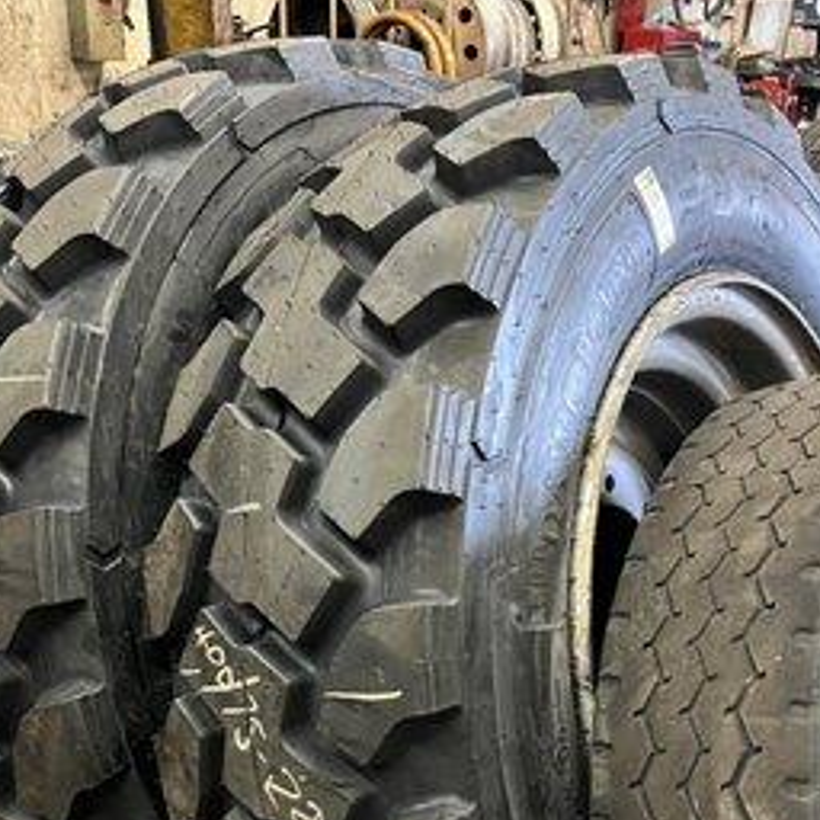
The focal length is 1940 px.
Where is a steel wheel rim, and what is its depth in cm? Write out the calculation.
Pixel: (664, 411)
Edge pixels: (584, 712), (751, 277)
Apparent span = √((751 - 584)² + (712 - 277)²) = 466 px
Actual span ≈ 46.0 cm
Distance = focal length · actual span / apparent span = 1940 · 46.0 / 466 = 191.5 cm
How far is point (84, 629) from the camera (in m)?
1.697
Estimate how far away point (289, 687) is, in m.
1.502
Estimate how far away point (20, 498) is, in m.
1.701
